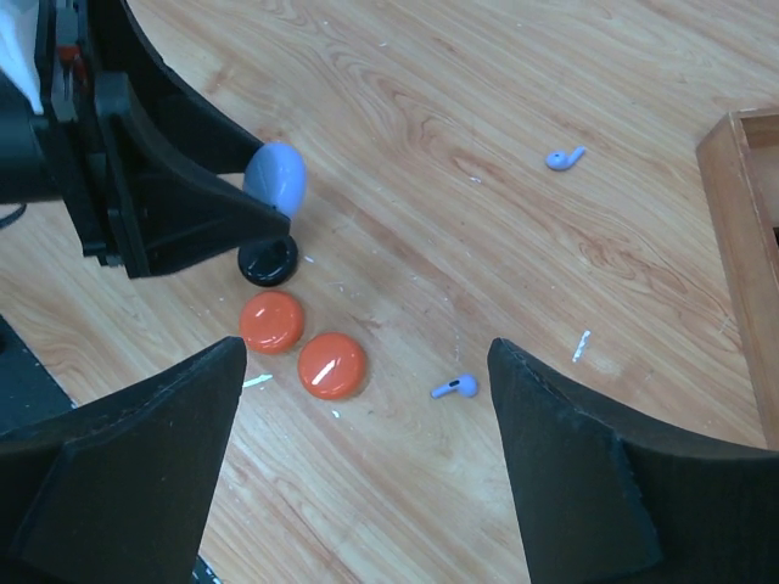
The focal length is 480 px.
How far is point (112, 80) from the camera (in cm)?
17.0
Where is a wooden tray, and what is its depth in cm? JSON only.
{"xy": [739, 151], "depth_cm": 32.5}
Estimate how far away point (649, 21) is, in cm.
41.8
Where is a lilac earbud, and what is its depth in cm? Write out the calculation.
Location: (558, 161)
Opposite edges: (547, 163), (581, 156)
Size in the image = √((581 - 547)² + (163 - 156)²) = 35 px
True size ≈ 2.8 cm
Depth = focal length × true size / size in the image = 480 × 2.8 / 35 = 38.4 cm
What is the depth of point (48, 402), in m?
0.377
